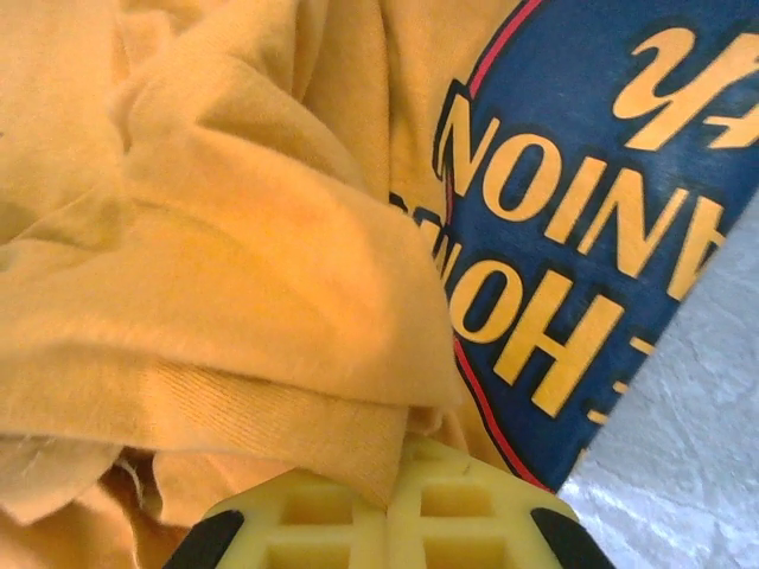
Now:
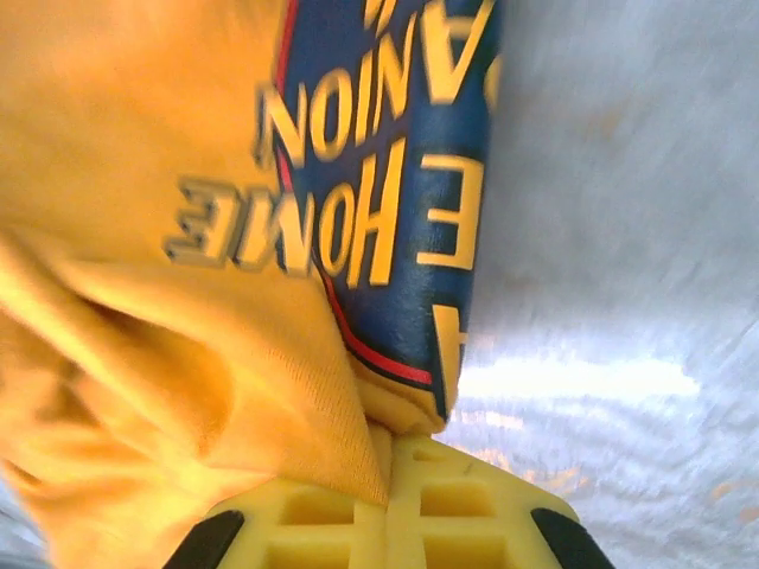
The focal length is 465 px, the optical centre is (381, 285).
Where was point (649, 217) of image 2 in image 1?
[711, 327]
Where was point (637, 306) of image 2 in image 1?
[672, 417]
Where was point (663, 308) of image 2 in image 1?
[698, 427]
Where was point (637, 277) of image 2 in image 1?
[681, 387]
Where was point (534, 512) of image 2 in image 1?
on the gripper
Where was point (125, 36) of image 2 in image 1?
out of view
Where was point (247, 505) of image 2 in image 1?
on the gripper
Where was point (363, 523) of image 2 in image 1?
on the gripper
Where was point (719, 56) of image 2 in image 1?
out of view
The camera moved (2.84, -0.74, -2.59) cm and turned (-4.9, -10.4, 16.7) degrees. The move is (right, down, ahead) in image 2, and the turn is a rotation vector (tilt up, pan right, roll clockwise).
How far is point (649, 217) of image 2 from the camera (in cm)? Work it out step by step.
Same point in image 1: (711, 327)
Lens distortion: small
Corrected for the turn = (711, 327) rotated by (4.9, 10.4, -16.7) degrees = (851, 164)
Shift in x = 851 − 649 = 202 px
Pixels from centre = 851 − 381 = 470 px
Depth = (focal length × move right − pixels from centre × move ahead) ÷ shift = (465 × 2.84 − 470 × (-2.59)) ÷ 202 = (1320.6 − (-1217.3)) ÷ 202 = 2537.9 ÷ 202 = 12.6 cm
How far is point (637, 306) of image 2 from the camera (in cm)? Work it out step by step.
Same point in image 1: (672, 417)
Lens distortion: small
Corrected for the turn = (672, 417) rotated by (4.9, 10.4, -16.7) degrees = (825, 278)
Shift in x = 825 − 637 = 188 px
Pixels from centre = 825 − 381 = 444 px
Depth = (focal length × move right − pixels from centre × move ahead) ÷ shift = (465 × 2.84 − 444 × (-2.59)) ÷ 188 = (1320.6 − (-1149.96)) ÷ 188 = 2470.56 ÷ 188 = 13.1 cm
